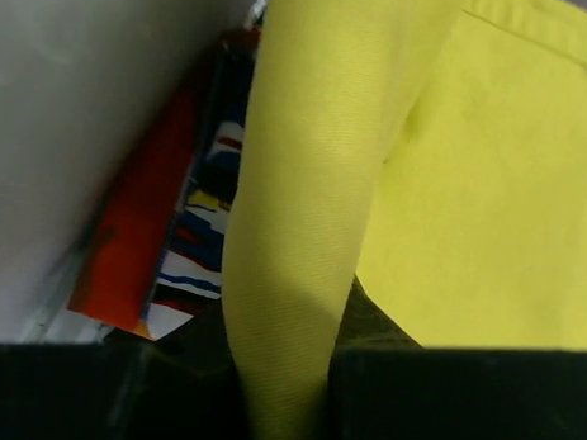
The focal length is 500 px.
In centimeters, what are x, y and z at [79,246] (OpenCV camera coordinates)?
(-13.1, 1.6, 31.4)

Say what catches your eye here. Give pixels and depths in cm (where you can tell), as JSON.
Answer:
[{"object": "trousers", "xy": [315, 218]}, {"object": "patterned garment", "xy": [200, 244], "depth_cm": 27.5}]

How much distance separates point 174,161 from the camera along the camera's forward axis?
0.297 meters

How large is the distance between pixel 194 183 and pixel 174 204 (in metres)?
0.017

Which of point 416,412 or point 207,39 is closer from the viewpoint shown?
point 416,412

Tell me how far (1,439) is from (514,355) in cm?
3.4

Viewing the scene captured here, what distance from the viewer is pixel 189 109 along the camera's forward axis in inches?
12.04

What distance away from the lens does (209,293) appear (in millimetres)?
269

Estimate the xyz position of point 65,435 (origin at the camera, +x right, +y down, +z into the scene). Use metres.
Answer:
(-0.014, 0.014, 0.032)

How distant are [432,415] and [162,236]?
0.872 feet

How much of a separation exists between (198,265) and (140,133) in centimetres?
8.5

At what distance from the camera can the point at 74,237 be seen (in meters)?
0.299

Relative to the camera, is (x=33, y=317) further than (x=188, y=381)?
Yes

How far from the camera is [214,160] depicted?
28.4cm

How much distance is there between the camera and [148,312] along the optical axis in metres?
0.274

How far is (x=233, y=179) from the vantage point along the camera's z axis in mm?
281

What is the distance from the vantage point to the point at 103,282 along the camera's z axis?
11.06 inches

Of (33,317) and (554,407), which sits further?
(33,317)
